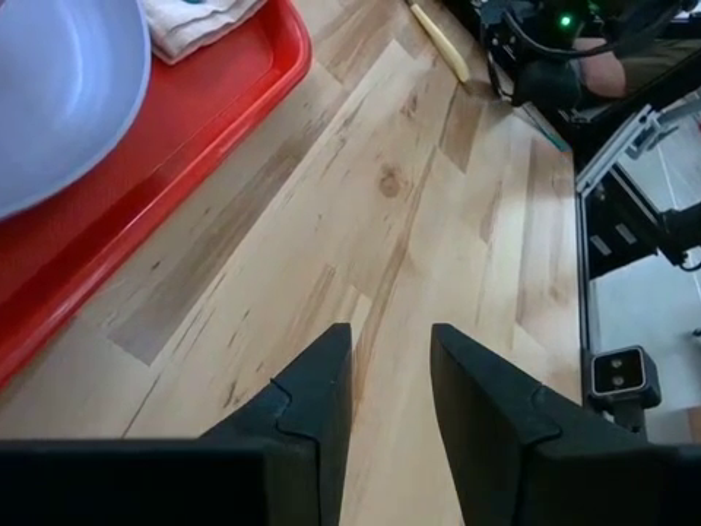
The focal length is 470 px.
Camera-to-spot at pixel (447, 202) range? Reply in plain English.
Approximately 41.7 centimeters.
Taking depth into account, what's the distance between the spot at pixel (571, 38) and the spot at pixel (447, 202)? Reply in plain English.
I get 26.5 centimeters.
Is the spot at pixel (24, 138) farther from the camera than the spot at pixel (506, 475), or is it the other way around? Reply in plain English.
the spot at pixel (24, 138)
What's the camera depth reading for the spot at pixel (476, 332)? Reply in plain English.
I'd say 35.9 centimeters.
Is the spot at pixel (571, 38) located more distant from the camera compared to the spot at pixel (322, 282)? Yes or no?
yes
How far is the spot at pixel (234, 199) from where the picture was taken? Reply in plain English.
Close to 26.9 centimeters.
